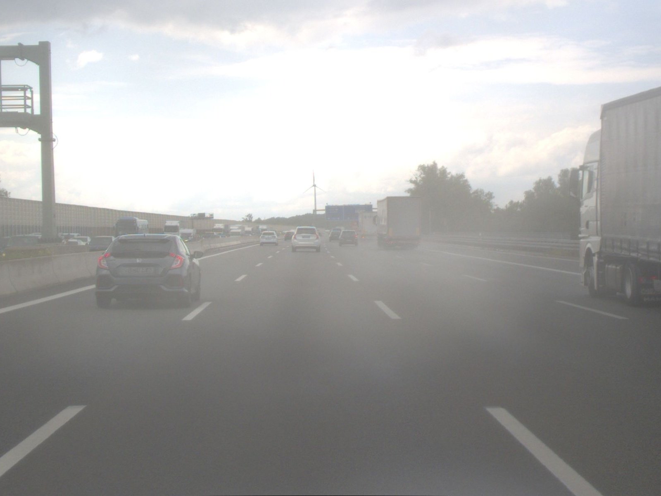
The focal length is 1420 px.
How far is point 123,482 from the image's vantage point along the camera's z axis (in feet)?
27.6

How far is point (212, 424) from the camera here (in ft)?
35.6

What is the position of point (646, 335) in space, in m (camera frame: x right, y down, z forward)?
(4.48, 1.22, 20.15)

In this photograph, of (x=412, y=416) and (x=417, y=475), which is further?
(x=412, y=416)

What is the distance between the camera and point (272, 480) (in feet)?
28.2

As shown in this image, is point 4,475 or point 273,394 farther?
point 273,394

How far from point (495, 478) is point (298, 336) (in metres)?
10.9

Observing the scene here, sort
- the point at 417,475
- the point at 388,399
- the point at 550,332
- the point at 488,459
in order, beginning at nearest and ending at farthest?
1. the point at 417,475
2. the point at 488,459
3. the point at 388,399
4. the point at 550,332

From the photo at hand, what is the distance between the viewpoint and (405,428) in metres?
10.8

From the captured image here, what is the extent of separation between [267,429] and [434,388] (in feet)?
10.1

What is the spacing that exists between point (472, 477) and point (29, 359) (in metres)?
8.96

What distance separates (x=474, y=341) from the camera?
19016 mm

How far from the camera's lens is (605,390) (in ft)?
43.4

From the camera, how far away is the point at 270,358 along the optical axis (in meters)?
16.4

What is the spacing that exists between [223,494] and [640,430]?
13.3ft

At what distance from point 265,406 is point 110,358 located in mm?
4979

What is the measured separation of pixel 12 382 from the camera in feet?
45.7

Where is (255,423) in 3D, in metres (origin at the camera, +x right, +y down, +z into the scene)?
(-0.58, 1.35, 10.97)

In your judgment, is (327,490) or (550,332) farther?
(550,332)

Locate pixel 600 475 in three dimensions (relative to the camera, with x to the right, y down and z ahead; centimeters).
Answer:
(166, 139, 874)

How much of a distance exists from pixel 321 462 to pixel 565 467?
156 cm

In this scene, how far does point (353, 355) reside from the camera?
54.8 ft

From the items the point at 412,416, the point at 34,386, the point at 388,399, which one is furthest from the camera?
the point at 34,386
